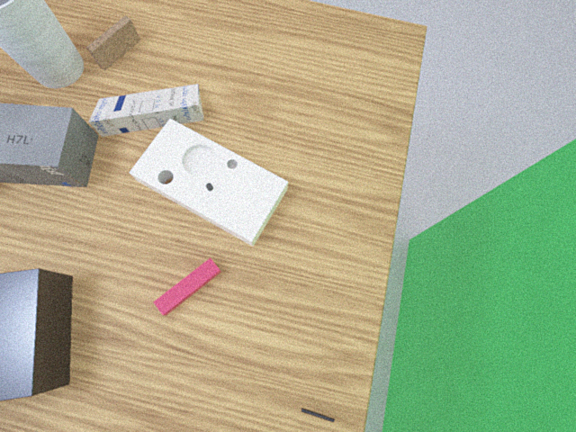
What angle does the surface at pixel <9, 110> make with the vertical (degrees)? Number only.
90
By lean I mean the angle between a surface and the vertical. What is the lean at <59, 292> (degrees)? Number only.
0
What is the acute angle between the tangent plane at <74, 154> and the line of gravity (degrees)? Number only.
0
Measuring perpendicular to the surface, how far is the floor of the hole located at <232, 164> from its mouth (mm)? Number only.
14
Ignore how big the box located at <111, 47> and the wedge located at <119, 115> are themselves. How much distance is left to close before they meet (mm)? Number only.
35
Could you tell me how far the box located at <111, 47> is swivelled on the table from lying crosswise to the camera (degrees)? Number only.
51
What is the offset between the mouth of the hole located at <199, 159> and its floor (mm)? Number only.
9
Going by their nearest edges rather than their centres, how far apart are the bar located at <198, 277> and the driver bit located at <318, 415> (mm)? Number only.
141
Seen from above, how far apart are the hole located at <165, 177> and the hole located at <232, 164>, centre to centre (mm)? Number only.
66
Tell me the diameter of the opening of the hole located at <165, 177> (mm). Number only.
16
